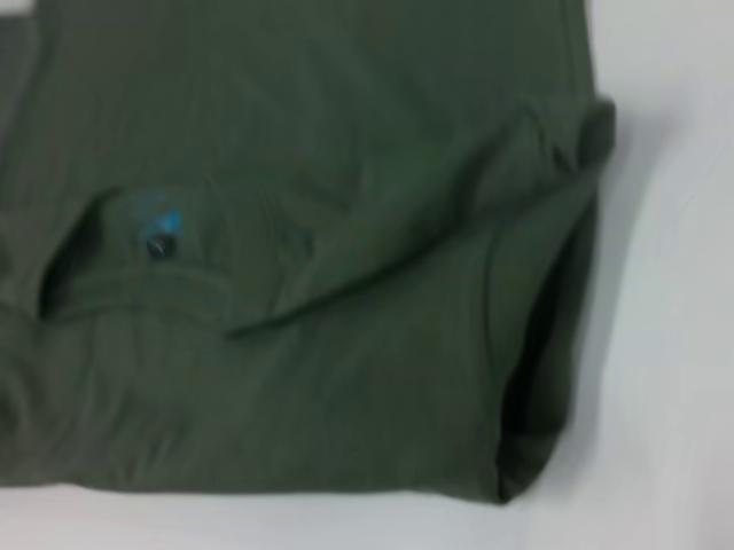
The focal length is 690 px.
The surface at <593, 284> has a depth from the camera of 0.276 m.
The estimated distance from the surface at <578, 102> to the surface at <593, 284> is 0.077 m.
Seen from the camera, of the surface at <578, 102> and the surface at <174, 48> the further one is the surface at <174, 48>.
